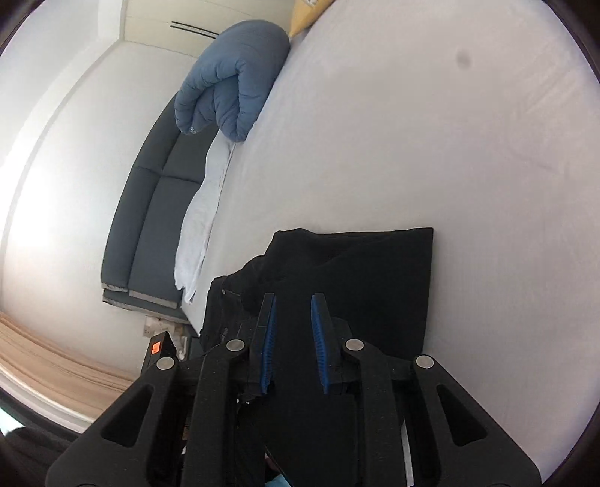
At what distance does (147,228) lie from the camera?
121.3cm

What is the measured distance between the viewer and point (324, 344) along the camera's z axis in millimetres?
84

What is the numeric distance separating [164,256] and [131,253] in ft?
0.79

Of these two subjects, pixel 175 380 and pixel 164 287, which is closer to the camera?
pixel 175 380

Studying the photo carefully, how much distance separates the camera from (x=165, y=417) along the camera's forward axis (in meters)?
0.04

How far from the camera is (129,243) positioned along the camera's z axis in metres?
1.15

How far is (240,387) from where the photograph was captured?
2.58 inches

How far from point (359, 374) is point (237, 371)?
1.64 inches

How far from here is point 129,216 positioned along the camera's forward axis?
1.15 meters

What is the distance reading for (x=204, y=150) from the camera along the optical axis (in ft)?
4.48

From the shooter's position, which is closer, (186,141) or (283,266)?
(283,266)

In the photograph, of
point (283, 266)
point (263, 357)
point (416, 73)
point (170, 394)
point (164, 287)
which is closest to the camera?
point (170, 394)

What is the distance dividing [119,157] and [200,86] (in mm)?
1204

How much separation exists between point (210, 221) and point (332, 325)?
3.402 ft

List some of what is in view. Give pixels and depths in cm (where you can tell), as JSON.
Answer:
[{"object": "jeans", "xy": [375, 277]}, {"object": "grey bench", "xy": [150, 232], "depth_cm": 122.1}]

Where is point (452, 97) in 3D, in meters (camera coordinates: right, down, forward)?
(0.131, -0.129, 0.137)

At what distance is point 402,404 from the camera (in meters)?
0.06

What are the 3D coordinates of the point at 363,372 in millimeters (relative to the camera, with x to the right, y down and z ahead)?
(20, 41, 65)
